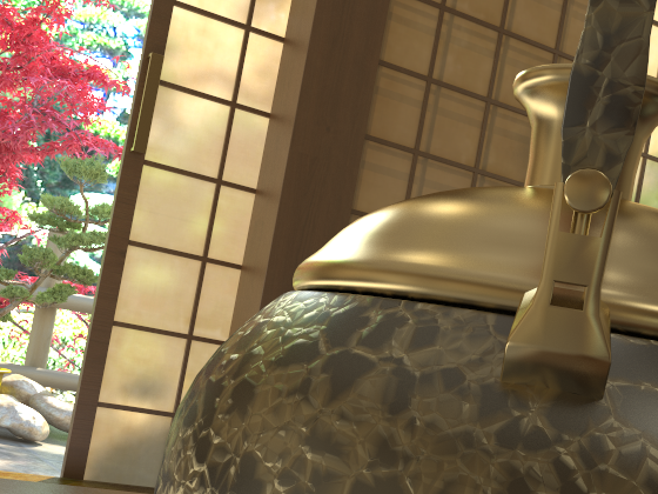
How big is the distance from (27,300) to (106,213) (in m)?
0.57

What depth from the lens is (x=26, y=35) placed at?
641 cm

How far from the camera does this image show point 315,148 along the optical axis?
3259 millimetres

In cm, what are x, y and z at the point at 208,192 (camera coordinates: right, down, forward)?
(-38, -17, 330)

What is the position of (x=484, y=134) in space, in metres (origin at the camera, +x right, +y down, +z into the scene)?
(0.54, -0.39, 3.68)

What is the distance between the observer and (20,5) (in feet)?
30.0

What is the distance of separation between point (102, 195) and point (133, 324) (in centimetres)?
641

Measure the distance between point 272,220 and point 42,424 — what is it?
1833 mm

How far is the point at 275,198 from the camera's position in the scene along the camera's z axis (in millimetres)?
3224

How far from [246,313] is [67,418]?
1.86m

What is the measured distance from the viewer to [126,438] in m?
3.16

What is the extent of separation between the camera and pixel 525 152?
12.4 feet

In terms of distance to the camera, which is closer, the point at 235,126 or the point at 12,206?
the point at 235,126

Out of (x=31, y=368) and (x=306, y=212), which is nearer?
(x=306, y=212)

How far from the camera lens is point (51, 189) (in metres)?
9.22

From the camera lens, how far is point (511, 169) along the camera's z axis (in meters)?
3.75

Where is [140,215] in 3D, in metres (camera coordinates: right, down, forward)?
(-0.58, -0.09, 3.19)

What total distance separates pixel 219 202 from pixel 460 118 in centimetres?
91

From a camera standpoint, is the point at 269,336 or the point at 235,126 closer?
the point at 269,336

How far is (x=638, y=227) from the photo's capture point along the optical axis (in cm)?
21

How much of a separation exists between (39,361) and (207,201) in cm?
267

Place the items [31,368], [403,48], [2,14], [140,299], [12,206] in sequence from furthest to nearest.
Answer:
1. [12,206]
2. [2,14]
3. [31,368]
4. [403,48]
5. [140,299]

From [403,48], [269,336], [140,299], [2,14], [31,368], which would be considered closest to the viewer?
[269,336]
